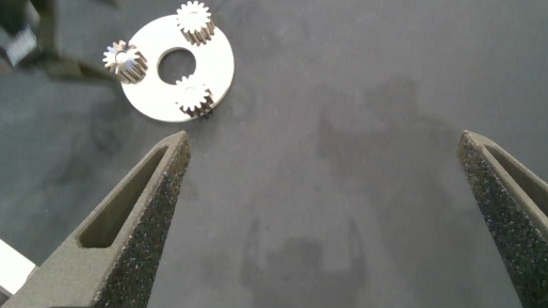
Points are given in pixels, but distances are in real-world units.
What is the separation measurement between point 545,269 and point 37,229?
47.1cm

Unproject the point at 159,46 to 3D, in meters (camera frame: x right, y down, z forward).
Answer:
(-0.138, -0.131, 0.429)

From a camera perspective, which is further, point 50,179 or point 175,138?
point 50,179

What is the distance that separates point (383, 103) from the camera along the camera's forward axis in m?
0.400

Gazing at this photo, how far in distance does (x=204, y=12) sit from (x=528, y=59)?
0.387 m

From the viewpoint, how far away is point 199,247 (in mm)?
385

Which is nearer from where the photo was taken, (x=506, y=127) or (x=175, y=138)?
(x=175, y=138)

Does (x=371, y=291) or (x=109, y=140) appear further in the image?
(x=109, y=140)

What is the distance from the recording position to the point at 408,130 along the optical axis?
15.38 inches

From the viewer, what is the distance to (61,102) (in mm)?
436

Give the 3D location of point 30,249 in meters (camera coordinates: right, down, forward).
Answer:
(-0.274, 0.108, 0.401)

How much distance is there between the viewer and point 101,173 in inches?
16.23

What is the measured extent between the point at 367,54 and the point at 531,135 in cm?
20.9

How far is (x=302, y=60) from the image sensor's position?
420 millimetres

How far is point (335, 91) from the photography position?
0.408 metres

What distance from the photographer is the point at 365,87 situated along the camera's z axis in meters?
0.405

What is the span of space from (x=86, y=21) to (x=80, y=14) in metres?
0.015
